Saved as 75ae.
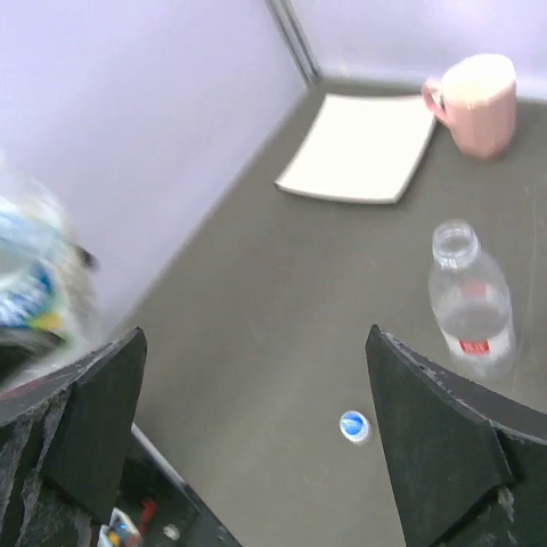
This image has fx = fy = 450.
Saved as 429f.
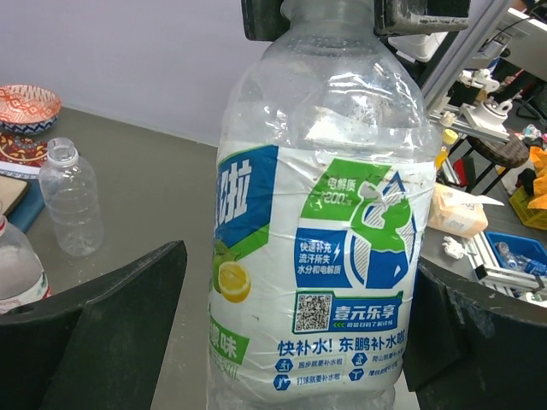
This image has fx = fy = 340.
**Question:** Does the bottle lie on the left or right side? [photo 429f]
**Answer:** left

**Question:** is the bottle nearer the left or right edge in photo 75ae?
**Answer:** right

